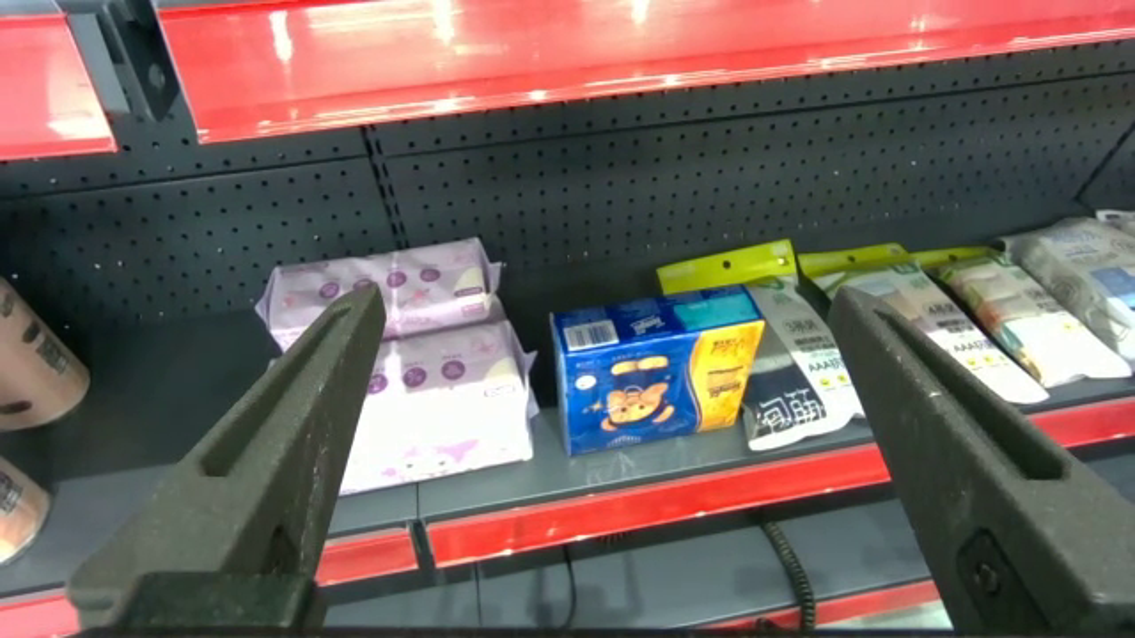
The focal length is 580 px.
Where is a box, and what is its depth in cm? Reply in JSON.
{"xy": [657, 353], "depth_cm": 45.0}
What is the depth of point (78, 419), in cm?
57.4
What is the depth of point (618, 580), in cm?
85.5
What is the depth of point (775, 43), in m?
0.21
